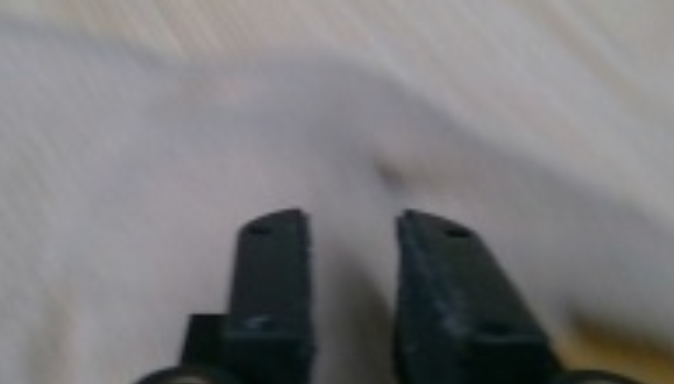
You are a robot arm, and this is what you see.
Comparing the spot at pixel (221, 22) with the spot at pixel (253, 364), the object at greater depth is the spot at pixel (221, 22).
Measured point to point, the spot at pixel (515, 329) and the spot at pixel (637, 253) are 7.3 cm apart.
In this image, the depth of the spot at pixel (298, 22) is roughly 18.1 cm.
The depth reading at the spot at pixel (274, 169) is 14.5 cm.
